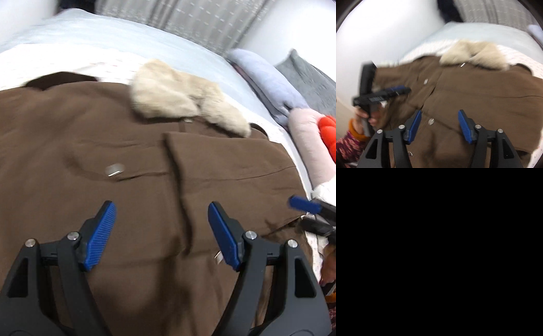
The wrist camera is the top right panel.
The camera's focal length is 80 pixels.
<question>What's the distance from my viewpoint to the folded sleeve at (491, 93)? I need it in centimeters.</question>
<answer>Its depth is about 17.3 cm.</answer>
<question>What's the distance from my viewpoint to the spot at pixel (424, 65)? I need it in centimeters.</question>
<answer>Its depth is about 35.4 cm.</answer>
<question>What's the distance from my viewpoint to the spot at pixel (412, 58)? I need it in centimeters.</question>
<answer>Its depth is about 55.5 cm.</answer>
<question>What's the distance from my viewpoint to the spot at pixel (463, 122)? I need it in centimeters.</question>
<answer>Its depth is about 9.3 cm.</answer>
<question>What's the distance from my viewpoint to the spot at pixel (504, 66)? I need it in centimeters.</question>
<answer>Its depth is about 17.1 cm.</answer>
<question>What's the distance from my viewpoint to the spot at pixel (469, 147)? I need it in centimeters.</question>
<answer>Its depth is about 12.0 cm.</answer>
